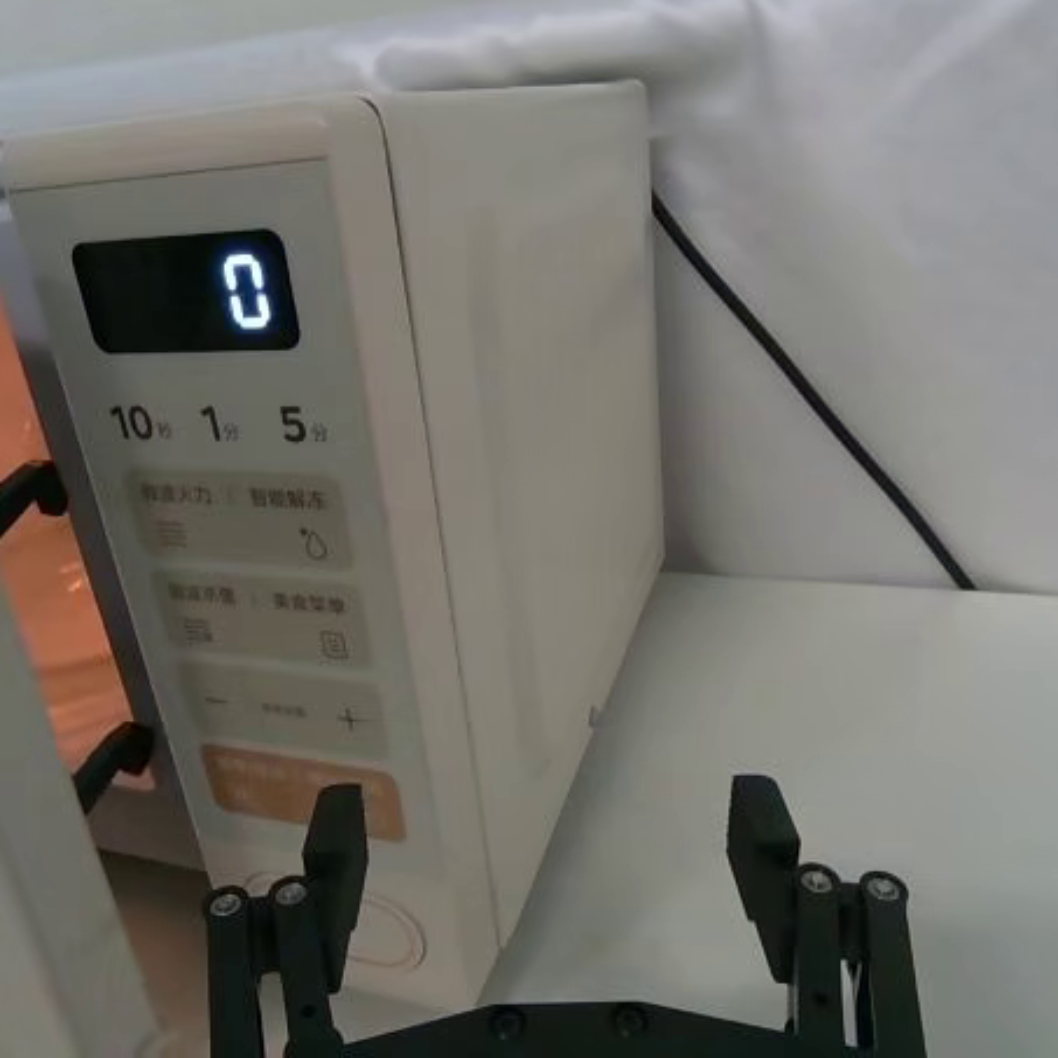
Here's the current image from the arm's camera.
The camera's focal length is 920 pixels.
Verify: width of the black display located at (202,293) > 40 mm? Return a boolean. False
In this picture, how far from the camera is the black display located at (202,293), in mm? Roughly 188 mm
